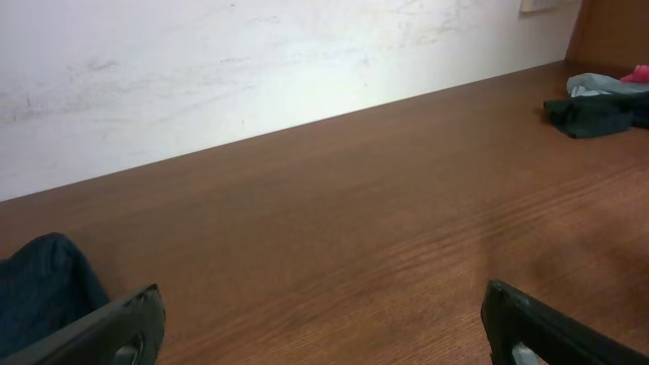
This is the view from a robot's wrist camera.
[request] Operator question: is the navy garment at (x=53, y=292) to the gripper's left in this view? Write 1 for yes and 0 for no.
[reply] 1
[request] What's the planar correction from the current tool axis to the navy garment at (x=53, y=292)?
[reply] left 24 cm, down 14 cm
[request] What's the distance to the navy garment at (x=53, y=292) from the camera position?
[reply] ~28 cm
